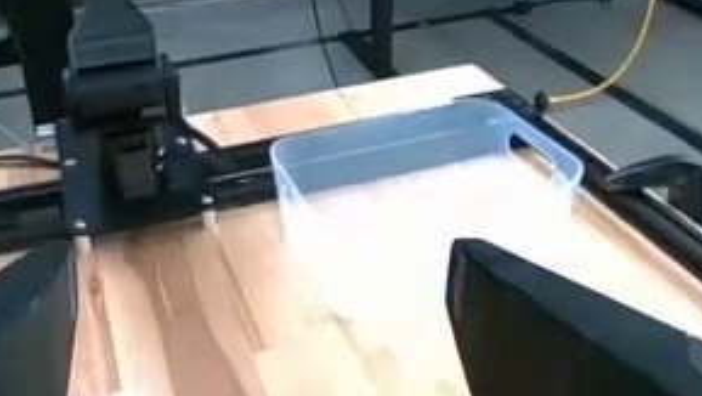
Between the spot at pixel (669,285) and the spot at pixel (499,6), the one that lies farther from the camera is the spot at pixel (499,6).
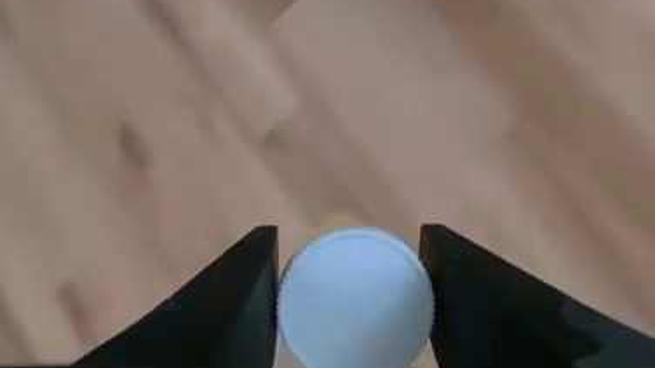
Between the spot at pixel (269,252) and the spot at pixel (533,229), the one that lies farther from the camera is the spot at pixel (533,229).
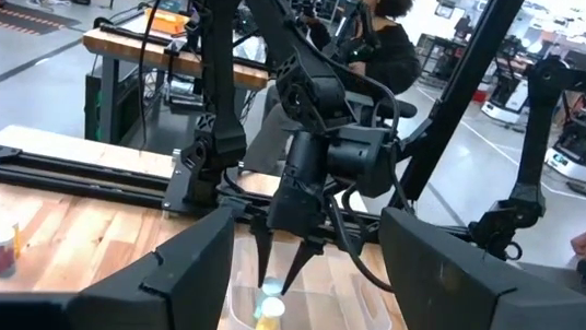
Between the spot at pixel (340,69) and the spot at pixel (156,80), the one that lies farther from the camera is the spot at pixel (156,80).
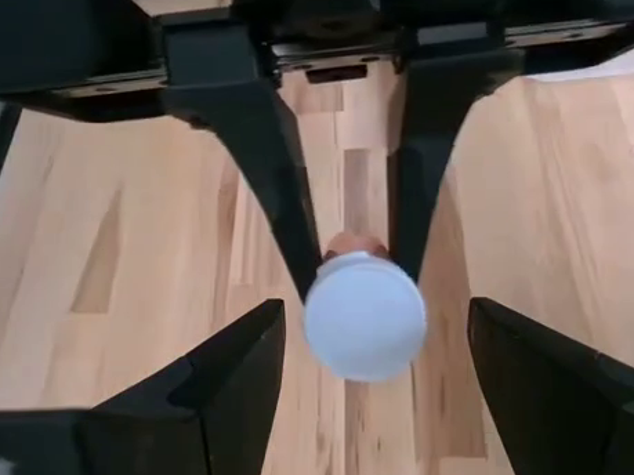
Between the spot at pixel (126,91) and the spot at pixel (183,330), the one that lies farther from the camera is the spot at pixel (183,330).
